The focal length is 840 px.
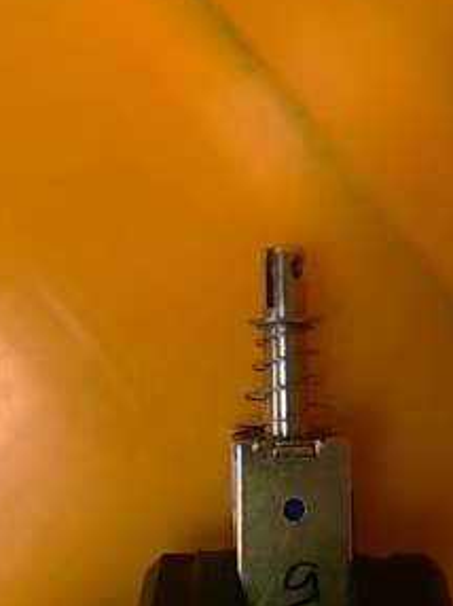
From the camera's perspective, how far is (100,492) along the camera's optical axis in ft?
0.380

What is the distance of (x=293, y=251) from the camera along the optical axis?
112mm

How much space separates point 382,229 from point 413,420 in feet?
0.088

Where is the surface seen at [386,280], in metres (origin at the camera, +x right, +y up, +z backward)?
(0.023, 0.003, -0.117)

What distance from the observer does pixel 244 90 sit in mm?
117

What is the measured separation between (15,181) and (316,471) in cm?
5.6

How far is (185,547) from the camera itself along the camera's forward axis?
116 millimetres

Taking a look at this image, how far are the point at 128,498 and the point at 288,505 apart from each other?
2.3 cm

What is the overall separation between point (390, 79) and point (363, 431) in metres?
0.052

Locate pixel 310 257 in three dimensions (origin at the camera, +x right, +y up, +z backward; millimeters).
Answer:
(12, 7, -117)

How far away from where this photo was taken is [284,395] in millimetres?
109

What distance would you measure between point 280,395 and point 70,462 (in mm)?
30

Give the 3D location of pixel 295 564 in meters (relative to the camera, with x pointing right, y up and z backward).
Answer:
(0.008, -0.031, -0.103)

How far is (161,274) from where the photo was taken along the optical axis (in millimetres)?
117

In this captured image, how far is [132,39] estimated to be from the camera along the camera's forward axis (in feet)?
0.384

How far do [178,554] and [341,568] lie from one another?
2.0 cm

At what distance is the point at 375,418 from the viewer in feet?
0.384

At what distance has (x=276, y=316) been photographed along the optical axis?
0.363 feet
